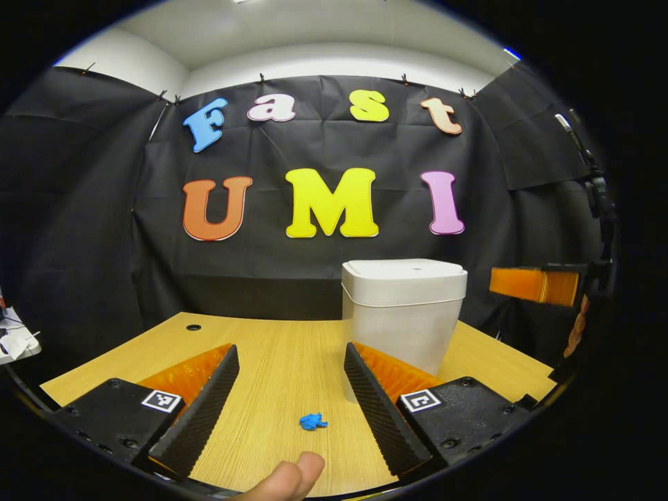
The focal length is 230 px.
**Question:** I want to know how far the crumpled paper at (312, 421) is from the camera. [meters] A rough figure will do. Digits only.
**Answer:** 0.24

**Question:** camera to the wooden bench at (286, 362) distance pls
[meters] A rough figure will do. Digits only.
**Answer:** 0.44

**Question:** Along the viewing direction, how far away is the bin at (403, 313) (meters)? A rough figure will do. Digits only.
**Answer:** 0.27

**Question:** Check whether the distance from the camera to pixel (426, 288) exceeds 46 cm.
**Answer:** no

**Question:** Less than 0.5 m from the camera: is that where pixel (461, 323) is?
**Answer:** no

